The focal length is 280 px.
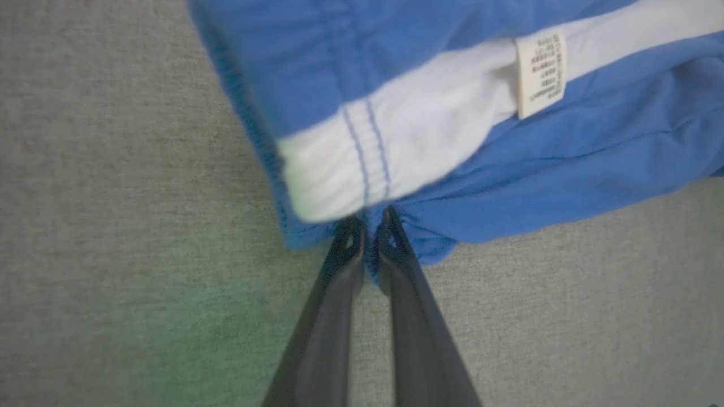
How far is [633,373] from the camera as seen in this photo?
0.476 feet

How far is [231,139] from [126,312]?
0.200ft

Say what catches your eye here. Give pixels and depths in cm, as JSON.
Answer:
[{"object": "counter", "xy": [186, 340], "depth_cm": 8.4}, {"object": "garment", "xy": [537, 169], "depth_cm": 11.4}]

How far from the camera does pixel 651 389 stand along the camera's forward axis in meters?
0.152

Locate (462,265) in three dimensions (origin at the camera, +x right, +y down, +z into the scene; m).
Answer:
(0.041, 0.030, 0.110)

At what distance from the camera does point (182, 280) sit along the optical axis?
8.4cm

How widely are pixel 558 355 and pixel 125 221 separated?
7.27 inches

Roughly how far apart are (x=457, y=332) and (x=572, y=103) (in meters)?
0.109

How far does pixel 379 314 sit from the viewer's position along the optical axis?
10.1 cm

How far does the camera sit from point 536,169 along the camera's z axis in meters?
0.114

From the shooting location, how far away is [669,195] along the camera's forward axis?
150 mm

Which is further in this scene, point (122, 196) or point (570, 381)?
point (570, 381)

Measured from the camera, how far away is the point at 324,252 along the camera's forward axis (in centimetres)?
9.5

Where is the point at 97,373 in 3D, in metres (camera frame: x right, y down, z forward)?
(-0.079, 0.055, 0.077)

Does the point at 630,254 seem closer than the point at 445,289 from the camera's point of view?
No

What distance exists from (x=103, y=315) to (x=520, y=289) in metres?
0.152

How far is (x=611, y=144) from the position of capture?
0.124 metres

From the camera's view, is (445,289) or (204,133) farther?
(445,289)
